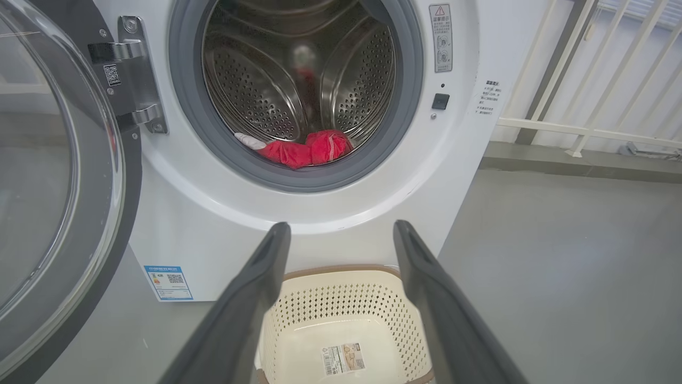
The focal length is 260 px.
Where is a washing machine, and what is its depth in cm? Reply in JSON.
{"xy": [140, 79], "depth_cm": 31.0}
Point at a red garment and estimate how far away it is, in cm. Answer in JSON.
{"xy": [327, 142], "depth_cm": 47.9}
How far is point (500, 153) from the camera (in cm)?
141.0
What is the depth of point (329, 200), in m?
0.463
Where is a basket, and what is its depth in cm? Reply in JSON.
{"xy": [342, 332], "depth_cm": 56.2}
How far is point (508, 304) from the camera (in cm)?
67.8
